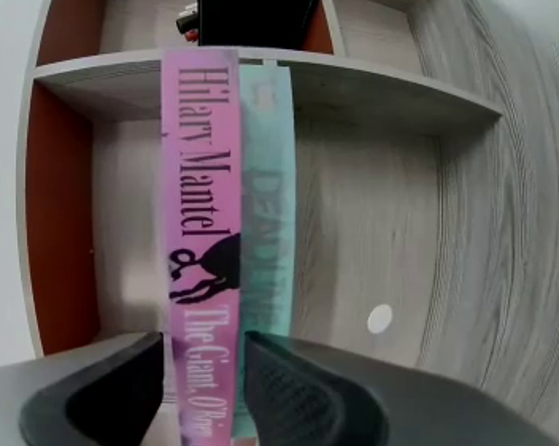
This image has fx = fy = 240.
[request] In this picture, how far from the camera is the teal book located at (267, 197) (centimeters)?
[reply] Around 13 centimetres.
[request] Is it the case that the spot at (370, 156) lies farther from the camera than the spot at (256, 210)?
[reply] Yep.
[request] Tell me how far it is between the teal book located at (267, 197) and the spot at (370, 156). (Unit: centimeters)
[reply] Around 29 centimetres.
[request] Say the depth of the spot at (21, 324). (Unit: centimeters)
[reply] Around 24 centimetres.
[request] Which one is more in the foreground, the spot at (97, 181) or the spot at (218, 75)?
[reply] The spot at (218, 75).
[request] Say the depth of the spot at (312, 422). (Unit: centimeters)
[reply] Around 7 centimetres.
